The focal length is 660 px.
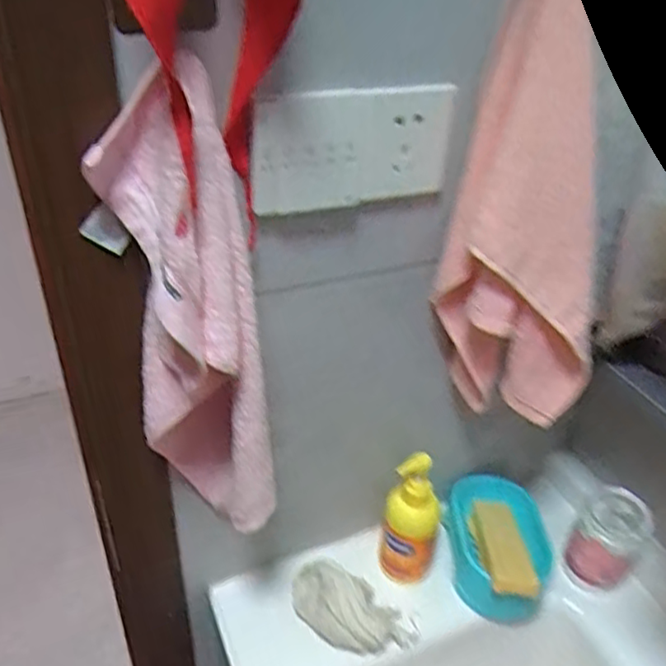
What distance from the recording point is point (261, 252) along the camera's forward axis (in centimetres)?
51.3

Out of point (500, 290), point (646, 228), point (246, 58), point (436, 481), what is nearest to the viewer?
point (246, 58)

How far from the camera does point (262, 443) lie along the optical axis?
21.71 inches

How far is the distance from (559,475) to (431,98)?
0.567 metres

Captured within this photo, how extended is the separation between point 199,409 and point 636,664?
0.633 meters

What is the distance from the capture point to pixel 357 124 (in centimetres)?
47.6

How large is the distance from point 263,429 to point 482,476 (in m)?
0.392

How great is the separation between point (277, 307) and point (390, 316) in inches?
5.14

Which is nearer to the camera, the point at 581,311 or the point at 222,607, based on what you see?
the point at 581,311

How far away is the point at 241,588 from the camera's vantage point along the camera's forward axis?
0.745 m

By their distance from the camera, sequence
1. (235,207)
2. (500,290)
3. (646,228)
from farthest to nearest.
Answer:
(500,290), (646,228), (235,207)

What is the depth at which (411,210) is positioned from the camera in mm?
561

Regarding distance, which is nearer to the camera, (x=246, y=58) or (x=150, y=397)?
(x=246, y=58)

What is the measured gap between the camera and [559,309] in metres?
0.572

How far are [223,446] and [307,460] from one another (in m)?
0.168

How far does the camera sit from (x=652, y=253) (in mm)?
514

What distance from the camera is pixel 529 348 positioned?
23.67 inches

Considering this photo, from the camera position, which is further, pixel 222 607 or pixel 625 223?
pixel 222 607

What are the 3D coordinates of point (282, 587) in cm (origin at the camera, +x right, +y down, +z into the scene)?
(-5.7, 28.6, 74.0)

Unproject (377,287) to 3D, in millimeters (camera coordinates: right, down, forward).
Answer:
(42, -43, 612)

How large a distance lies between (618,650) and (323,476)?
0.418m

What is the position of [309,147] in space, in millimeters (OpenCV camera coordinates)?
(-17, -133, 470)

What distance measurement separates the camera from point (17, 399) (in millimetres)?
2097
